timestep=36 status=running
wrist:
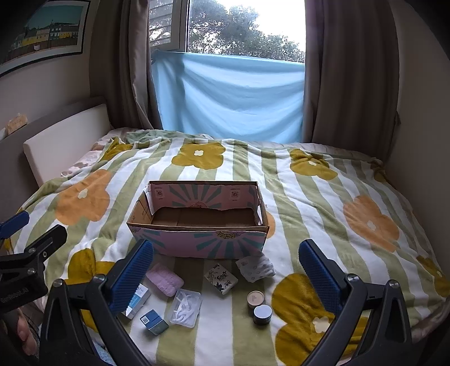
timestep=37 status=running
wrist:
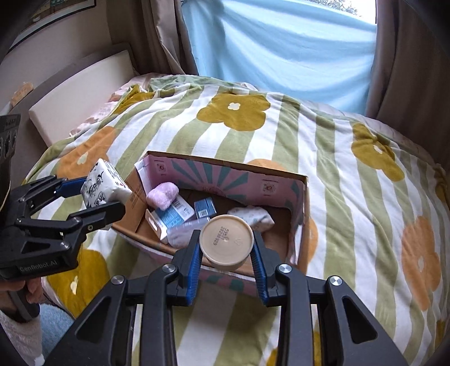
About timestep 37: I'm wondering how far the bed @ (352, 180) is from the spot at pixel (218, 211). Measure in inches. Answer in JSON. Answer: {"answer_in": 14.2}
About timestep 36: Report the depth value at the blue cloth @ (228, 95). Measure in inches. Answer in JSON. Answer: {"answer_in": 35.3}
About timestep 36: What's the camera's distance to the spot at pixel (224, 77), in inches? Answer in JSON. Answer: {"answer_in": 32.8}
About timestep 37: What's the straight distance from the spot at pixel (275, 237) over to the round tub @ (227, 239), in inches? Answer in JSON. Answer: {"answer_in": 8.7}
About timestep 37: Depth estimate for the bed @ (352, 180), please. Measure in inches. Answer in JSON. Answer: {"answer_in": 14.7}
